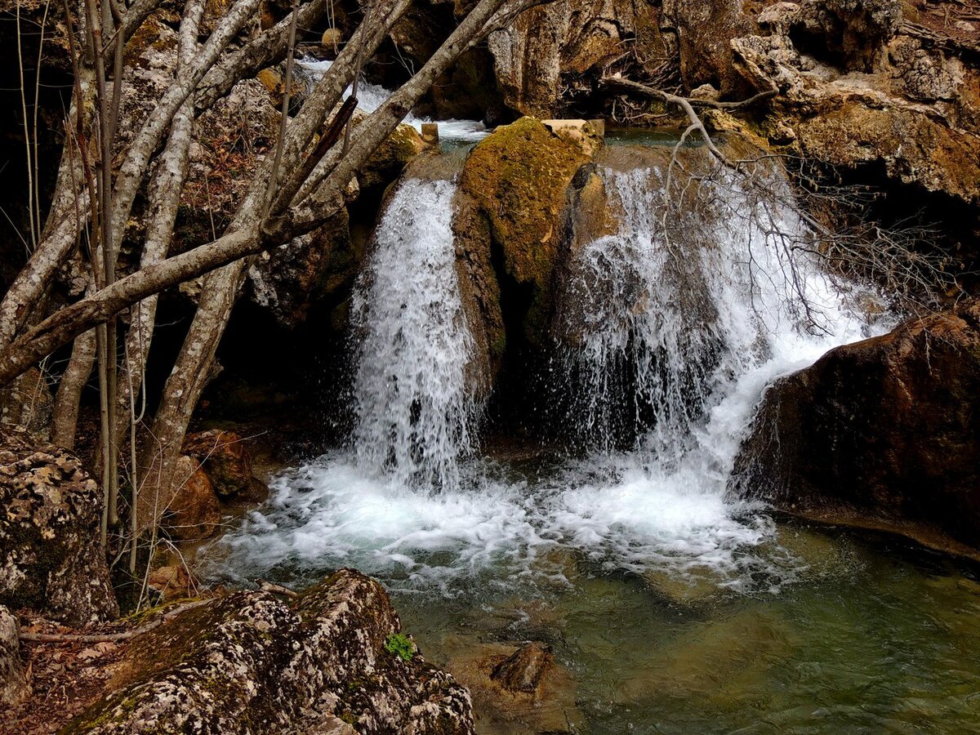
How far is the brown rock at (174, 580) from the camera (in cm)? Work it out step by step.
Opposite edges: (148, 583), (194, 584)
Actual span ~ 35.1 cm
Span in pixels = sqrt((194 - 148)**2 + (584 - 583)**2) = 46 px
Focal length ~ 640 px
Depth = focal length * actual span / span in pixels = 640 * 35.1 / 46 = 488.3 cm
